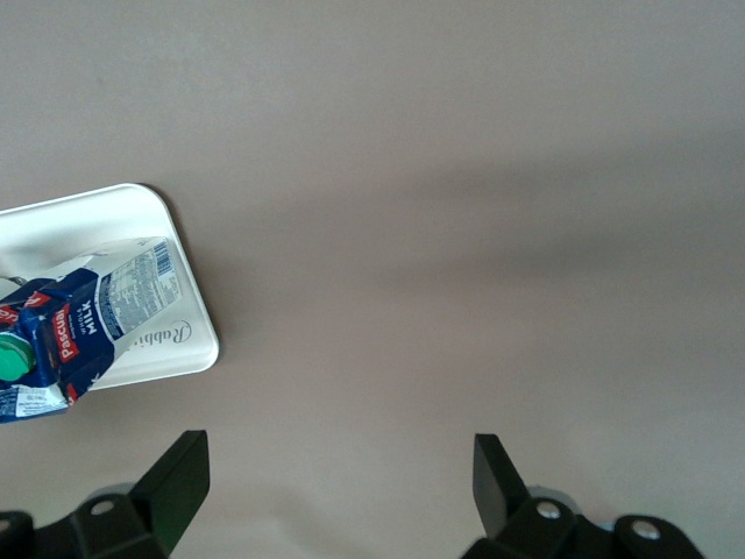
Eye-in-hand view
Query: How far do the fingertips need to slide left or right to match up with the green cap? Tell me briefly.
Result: Estimate: 22.6 centimetres left.
